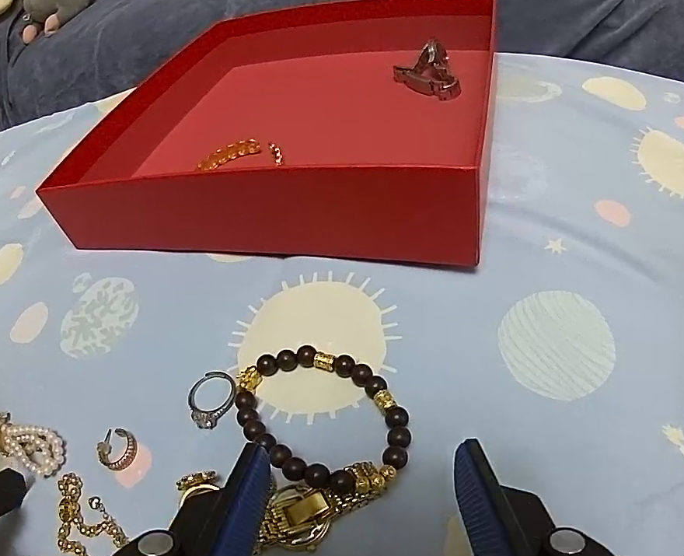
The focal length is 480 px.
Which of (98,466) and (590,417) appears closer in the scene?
(590,417)

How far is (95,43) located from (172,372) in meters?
0.978

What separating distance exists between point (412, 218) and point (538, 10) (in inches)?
25.66

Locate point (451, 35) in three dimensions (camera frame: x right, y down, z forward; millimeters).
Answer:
(83, -191, 332)

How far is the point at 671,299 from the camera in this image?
166 millimetres

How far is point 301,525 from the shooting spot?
0.436 feet

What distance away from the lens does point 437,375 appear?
0.549 feet

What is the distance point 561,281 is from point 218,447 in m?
0.151

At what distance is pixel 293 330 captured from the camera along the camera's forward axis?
193mm

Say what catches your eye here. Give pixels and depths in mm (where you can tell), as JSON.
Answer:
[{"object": "gold chain", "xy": [243, 152]}, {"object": "red box", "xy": [280, 203], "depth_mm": 194}, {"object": "dark bead bracelet", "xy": [327, 420]}, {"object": "gold watch", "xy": [312, 512], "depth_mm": 135}]

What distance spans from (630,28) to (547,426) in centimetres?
73.3

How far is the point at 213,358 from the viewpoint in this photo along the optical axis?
0.628ft

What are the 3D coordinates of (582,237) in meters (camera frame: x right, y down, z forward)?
(0.108, -0.020, 0.197)

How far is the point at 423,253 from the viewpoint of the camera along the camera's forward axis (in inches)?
7.61

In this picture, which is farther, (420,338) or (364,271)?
(364,271)

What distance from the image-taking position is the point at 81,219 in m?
0.241

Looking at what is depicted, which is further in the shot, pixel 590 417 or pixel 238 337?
pixel 238 337

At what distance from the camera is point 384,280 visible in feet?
0.657
